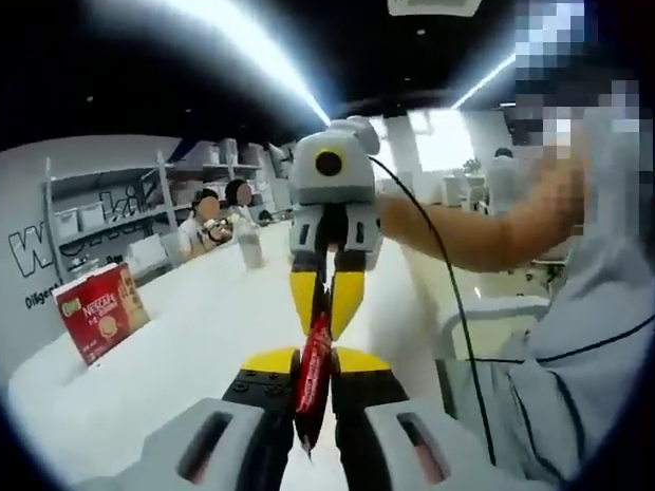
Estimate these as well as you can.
What is the Euclidean distance between the point at <198, 78> and the point at <386, 339>? Answer in feet. Digits only.
Answer:
10.1
What is the Euclidean distance between the point at <437, 83> and the point at <208, 366>? Answer in feet. Digits only.
Answer:
16.2
What is the Euclidean distance between the point at <345, 276> and the point at <249, 68>? Answer in feet. Digits only.
Answer:
10.1
How much distance separates the camera from the point at <345, 276>? Answer in feet. Digits only.
Answer:
0.5
Give the range difference of the point at <437, 83> relative to the point at <386, 339>. Answer in feet. Digits only.
Answer:
9.3
Which of the point at <208, 366> and the point at <249, 68> is at the greater distance from the camera?
Answer:
point at <249, 68>
